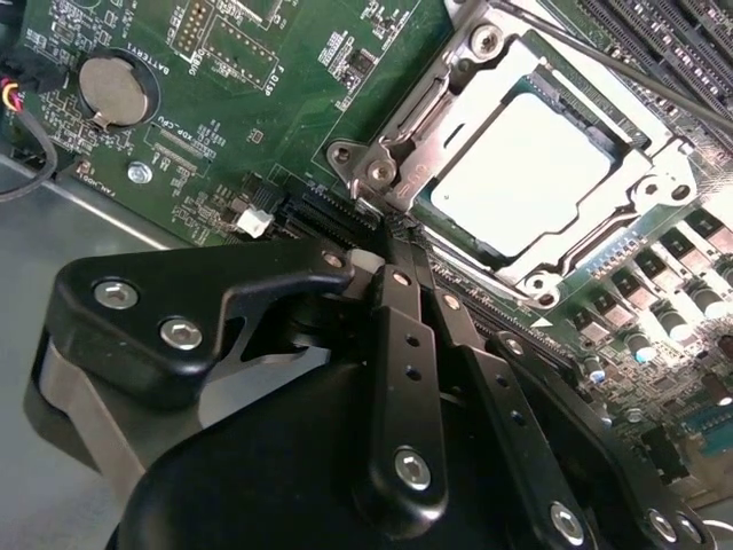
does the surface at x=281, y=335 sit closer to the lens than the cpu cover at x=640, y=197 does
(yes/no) Yes
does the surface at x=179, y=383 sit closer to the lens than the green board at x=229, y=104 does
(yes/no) Yes
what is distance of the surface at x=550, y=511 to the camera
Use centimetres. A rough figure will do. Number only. 7
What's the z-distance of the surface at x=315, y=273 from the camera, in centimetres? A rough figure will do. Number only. 10
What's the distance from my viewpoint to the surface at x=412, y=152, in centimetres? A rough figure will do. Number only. 14
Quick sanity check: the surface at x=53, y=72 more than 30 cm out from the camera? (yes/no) No
